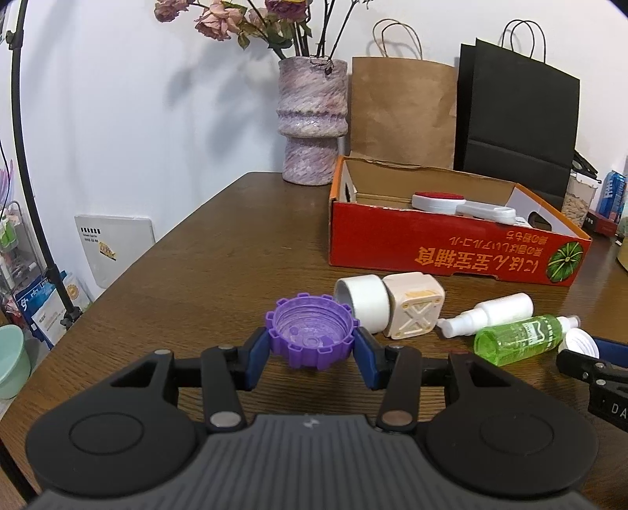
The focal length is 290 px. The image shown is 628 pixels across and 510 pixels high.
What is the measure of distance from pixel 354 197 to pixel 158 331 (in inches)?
13.25

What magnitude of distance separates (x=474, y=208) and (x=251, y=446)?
32.2 cm

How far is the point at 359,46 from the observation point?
47.6 centimetres

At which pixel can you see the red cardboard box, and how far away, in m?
(451,251), 0.272 m

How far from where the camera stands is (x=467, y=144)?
44.0 cm

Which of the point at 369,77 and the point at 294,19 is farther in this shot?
the point at 369,77

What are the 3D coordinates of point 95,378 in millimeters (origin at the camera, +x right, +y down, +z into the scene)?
(-164, 88, 162)

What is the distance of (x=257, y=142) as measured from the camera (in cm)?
62.5

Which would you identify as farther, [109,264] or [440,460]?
[109,264]

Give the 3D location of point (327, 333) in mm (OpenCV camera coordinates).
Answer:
(8, 40, 162)

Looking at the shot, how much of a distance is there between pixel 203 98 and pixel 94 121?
0.43m

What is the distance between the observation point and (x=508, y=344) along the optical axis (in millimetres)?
168

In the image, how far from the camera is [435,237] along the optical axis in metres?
0.27

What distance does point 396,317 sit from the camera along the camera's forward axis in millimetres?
201

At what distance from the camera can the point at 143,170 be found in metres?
0.71

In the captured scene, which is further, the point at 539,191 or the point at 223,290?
the point at 539,191

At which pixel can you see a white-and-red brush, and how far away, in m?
[451, 204], 0.339 m

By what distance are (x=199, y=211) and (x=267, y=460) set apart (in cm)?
43.4

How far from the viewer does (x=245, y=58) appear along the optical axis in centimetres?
52.5

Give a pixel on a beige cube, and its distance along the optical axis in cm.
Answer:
(412, 310), 20.1 cm
